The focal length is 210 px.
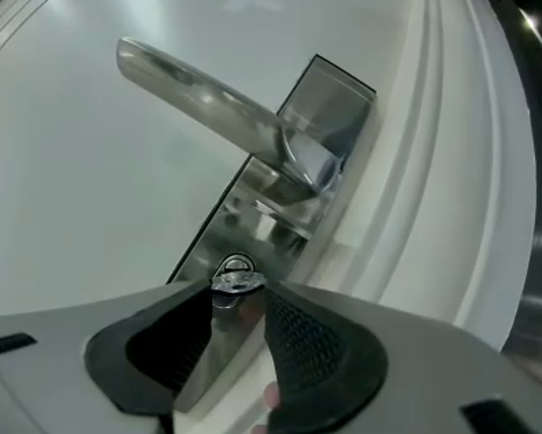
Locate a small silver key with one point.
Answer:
(236,277)

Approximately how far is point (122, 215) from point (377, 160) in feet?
0.653

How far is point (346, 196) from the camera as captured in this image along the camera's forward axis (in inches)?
6.24

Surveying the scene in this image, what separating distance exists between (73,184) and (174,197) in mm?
92

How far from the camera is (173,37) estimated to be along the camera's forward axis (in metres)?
0.137

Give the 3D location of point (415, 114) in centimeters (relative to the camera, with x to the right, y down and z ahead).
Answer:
(12.2, -7.8, 14.3)

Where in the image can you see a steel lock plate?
[323,140]

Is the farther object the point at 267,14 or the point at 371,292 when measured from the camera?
the point at 267,14

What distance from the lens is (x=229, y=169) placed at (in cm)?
14.5

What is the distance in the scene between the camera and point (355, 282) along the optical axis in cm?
12.8

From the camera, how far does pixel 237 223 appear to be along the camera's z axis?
0.446 feet

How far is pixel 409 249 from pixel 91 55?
1.076 ft

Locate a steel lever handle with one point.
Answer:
(205, 99)

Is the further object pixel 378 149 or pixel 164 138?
pixel 378 149

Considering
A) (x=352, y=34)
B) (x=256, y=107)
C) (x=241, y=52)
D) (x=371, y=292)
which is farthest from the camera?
(x=352, y=34)

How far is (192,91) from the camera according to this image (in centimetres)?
7.6

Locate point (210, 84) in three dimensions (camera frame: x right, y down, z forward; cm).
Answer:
(-2.5, -5.8, 7.6)

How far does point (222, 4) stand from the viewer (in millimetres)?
147

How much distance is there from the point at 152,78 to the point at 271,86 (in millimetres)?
107

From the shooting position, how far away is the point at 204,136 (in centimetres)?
14.2
